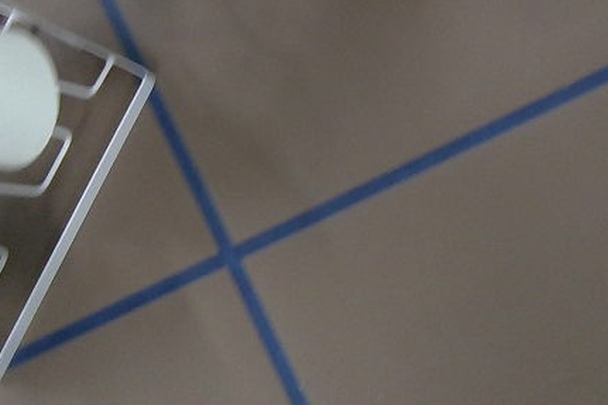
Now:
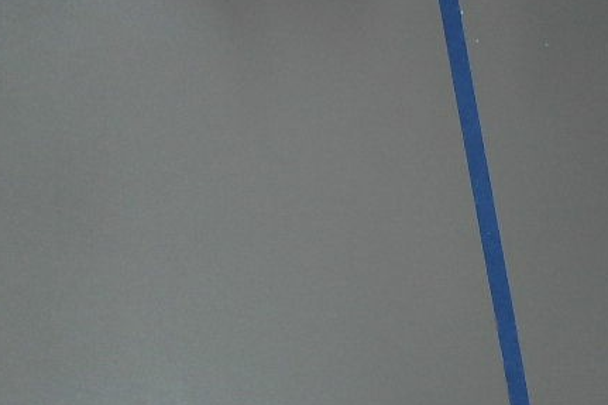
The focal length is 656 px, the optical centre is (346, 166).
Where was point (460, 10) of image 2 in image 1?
[296, 386]
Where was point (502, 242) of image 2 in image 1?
out of view
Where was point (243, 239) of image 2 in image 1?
out of view
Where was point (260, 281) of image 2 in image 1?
out of view
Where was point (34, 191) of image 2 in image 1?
out of view
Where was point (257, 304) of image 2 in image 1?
out of view
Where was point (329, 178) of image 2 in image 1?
out of view
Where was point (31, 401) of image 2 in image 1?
out of view
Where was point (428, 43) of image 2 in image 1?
out of view
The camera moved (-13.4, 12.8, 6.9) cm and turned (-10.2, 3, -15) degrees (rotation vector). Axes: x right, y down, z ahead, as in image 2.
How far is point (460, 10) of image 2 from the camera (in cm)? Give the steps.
In image 1: (296, 386)
Lens distortion: small
With the camera's turn undone = (296, 386) rotated by (10.2, -3, 15) degrees = (226, 241)
Shift in x = 226 - 460 = -234 px
Pixels from centre = 226 - 346 = -120 px
Depth = (focal length · move right - pixels from centre · move ahead) / shift = (656 · (-13.4) - (-120) · 6.9) / (-234) = (-8790.4 - (-828)) / (-234) = -7962.4 / (-234) = 34.0 cm
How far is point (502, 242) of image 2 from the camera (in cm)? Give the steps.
In image 1: out of view, so can't triangulate
Depth ≈ 34.5 cm
